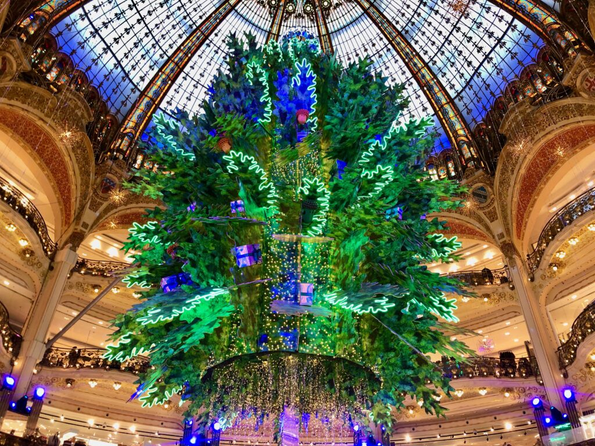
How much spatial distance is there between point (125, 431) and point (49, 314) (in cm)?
545

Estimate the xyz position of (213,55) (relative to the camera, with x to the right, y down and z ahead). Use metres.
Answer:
(-3.35, -6.70, 17.98)

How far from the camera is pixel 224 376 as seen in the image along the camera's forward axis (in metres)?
5.53

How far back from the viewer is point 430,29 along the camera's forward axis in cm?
1711

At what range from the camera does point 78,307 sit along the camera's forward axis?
17.7 m

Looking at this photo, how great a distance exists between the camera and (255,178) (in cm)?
509

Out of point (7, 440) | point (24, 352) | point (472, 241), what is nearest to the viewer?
point (7, 440)

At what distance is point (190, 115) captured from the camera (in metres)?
19.2

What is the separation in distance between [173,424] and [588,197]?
55.5 ft

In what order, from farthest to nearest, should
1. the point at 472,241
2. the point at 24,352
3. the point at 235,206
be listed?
the point at 472,241 > the point at 24,352 > the point at 235,206

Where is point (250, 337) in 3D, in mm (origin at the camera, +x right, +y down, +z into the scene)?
(-519, 1266, 4992)

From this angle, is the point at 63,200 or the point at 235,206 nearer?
the point at 235,206

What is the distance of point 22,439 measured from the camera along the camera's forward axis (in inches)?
459

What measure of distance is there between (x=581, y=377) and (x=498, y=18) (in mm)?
12157

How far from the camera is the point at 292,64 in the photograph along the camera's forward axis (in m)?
6.32

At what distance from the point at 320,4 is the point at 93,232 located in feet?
41.3

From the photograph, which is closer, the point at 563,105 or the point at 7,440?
the point at 7,440

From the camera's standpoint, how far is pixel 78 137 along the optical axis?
53.6ft

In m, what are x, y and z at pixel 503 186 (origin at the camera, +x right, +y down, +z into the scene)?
(7.87, -1.39, 17.20)

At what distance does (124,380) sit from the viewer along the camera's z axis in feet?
50.8

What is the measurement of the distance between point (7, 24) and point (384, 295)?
14305mm

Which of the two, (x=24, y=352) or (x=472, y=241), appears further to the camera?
(x=472, y=241)

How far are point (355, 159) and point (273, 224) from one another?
1.29m
